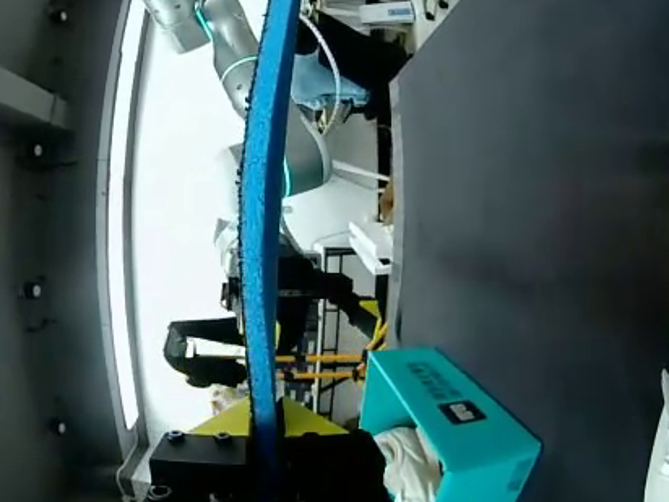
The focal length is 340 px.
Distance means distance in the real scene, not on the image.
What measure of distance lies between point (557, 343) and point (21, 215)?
3.403m

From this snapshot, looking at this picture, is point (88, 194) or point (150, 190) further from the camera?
point (150, 190)

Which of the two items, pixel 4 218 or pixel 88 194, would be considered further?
pixel 88 194

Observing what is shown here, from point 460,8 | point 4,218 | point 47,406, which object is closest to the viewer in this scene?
point 460,8

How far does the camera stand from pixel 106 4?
2.237 m

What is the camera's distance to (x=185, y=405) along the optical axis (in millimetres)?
3052

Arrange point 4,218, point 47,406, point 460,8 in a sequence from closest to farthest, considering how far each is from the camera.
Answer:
point 460,8 < point 4,218 < point 47,406

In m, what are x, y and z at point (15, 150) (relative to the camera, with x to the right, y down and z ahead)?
(-2.589, -0.921, 1.842)

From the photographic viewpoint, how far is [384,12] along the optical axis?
7.683 ft

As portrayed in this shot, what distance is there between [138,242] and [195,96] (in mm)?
1518

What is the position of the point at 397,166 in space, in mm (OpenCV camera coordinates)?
(176, -229, 913)

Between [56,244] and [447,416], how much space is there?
3292mm

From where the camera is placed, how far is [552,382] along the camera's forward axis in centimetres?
32.4

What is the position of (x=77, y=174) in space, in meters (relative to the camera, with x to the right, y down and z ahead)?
(-2.237, -0.728, 2.367)

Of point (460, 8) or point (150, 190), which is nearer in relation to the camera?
point (460, 8)

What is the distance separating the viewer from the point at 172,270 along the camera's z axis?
9.601 feet

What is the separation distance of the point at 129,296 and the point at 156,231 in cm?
70.6

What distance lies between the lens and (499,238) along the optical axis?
1.531 feet

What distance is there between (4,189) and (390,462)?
3100 millimetres

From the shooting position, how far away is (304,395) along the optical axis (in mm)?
2762

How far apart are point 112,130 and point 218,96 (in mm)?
1031

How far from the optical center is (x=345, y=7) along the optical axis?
99.87 inches

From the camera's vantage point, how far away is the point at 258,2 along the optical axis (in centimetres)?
282.8
